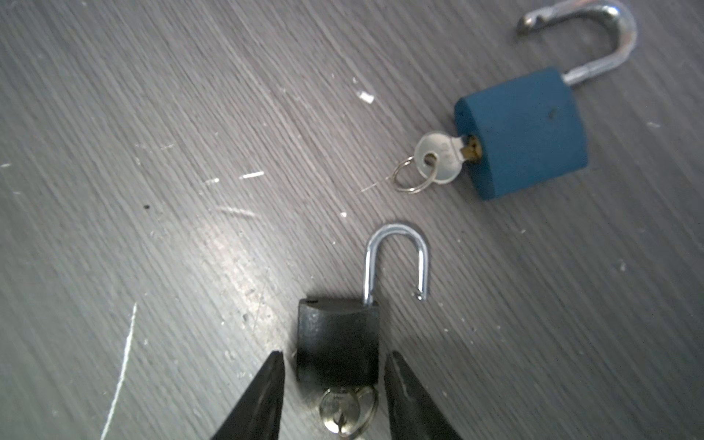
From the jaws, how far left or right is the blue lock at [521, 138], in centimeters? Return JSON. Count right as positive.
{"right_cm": 6.7}
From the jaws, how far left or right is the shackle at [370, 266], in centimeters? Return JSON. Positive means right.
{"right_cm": 1.6}
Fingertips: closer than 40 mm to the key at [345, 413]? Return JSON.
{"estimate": true}
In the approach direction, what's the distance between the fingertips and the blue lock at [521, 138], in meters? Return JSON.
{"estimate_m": 0.028}
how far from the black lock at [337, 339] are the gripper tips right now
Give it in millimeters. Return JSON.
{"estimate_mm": 8}
